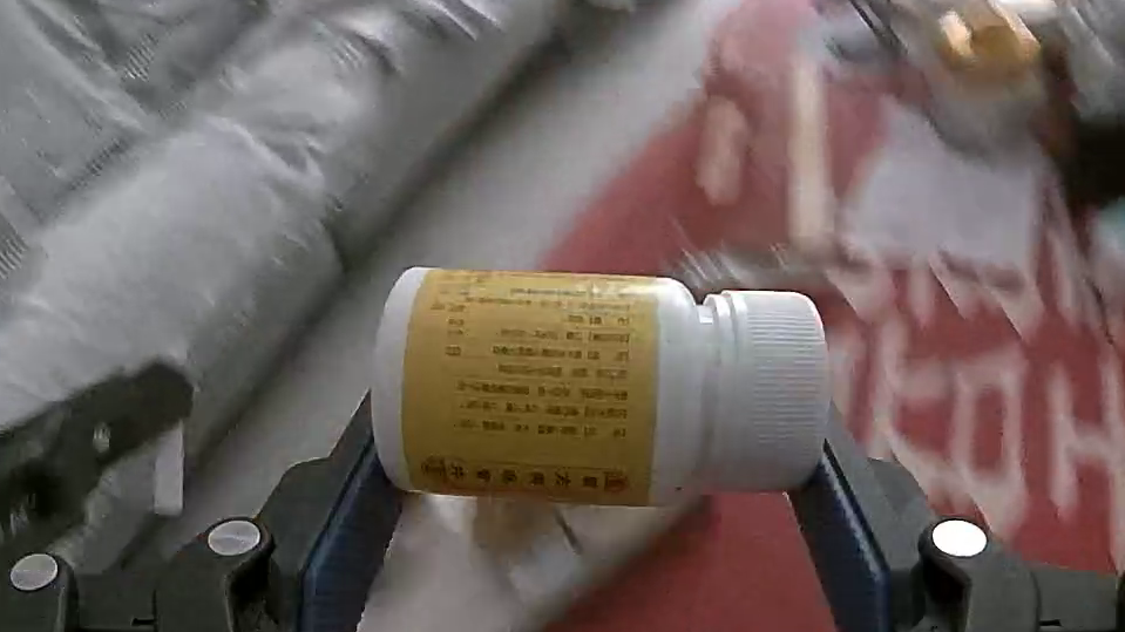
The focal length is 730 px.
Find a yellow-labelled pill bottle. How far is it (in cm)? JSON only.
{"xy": [567, 388], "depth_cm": 9.0}
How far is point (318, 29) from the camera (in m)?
1.214
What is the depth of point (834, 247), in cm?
51.7
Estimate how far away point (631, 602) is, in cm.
36.3
